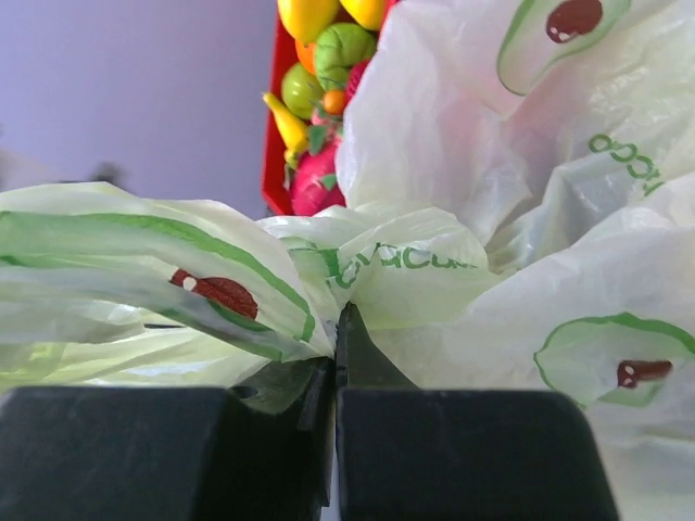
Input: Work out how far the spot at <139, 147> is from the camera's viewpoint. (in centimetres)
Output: 71.6 cm
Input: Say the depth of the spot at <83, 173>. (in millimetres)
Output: 703 mm
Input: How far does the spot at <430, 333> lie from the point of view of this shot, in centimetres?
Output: 17.0 cm
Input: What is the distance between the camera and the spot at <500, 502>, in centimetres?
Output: 2.9 cm
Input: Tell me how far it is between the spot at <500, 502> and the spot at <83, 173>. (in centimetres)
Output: 83.4 cm
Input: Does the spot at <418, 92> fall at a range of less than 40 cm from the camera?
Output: yep
